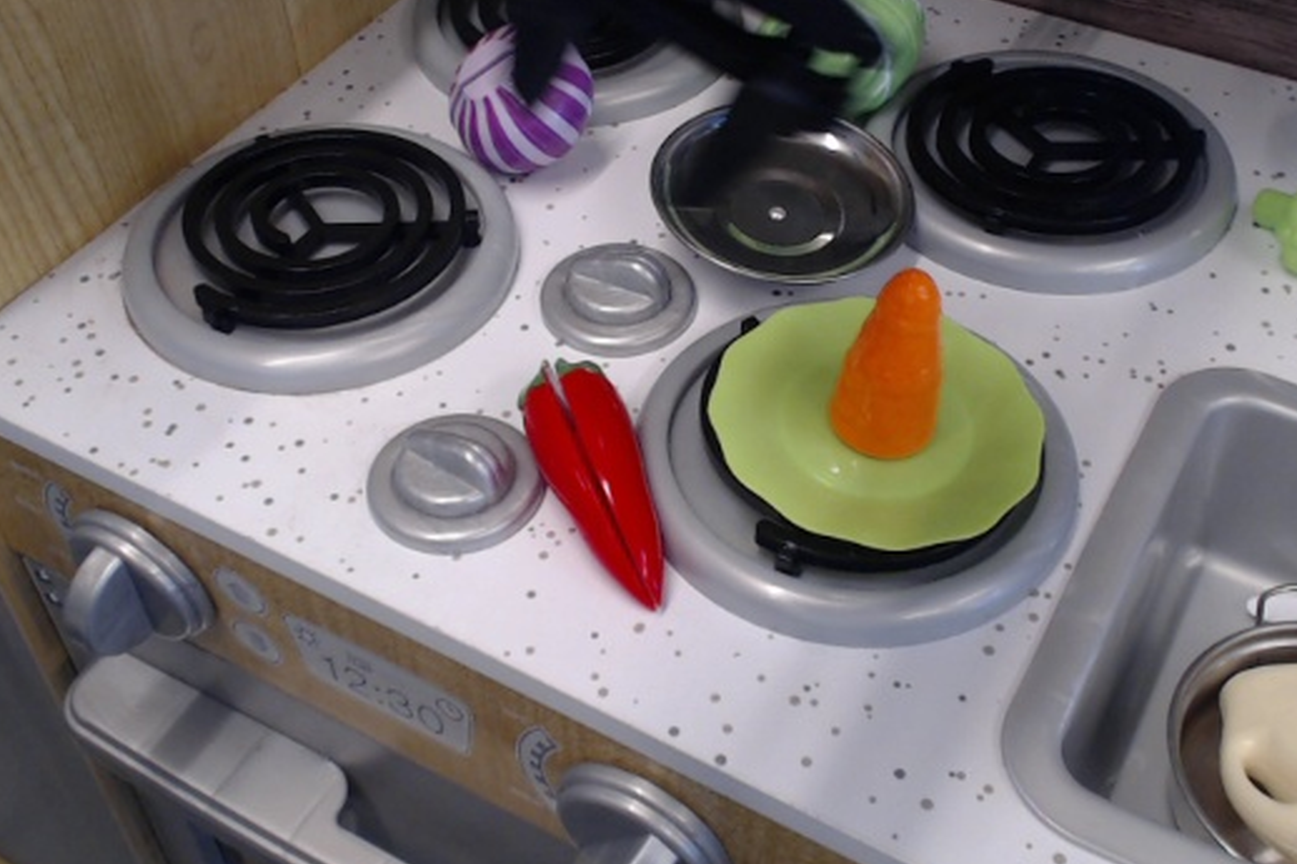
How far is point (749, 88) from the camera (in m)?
0.360
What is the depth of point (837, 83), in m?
0.367
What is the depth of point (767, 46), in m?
0.366
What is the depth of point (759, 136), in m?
0.368
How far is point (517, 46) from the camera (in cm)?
37.8
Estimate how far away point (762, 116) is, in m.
0.364
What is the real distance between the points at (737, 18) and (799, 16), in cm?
2.5
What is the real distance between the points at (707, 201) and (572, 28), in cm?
5.6
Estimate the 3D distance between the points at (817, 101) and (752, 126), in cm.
1.7
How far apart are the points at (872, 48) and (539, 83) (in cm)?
9.0
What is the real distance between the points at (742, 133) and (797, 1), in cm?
3.6
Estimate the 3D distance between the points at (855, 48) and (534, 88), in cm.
8.5
